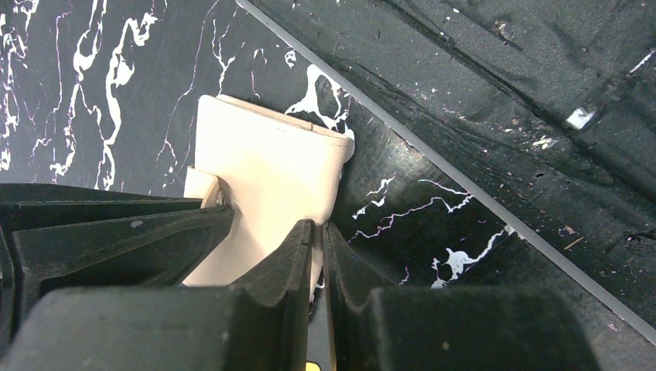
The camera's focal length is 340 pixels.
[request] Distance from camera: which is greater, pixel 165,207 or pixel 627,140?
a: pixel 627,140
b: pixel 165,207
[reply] b: pixel 165,207
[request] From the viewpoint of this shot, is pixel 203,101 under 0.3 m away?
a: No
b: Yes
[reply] b: Yes
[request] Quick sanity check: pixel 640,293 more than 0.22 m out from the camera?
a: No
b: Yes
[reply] a: No
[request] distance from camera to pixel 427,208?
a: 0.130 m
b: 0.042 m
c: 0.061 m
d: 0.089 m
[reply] a: 0.130 m
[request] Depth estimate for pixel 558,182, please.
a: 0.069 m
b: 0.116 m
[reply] b: 0.116 m
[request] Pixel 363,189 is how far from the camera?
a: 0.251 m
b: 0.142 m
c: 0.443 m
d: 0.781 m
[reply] b: 0.142 m
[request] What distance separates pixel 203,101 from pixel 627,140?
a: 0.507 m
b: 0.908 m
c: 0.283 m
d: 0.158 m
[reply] d: 0.158 m
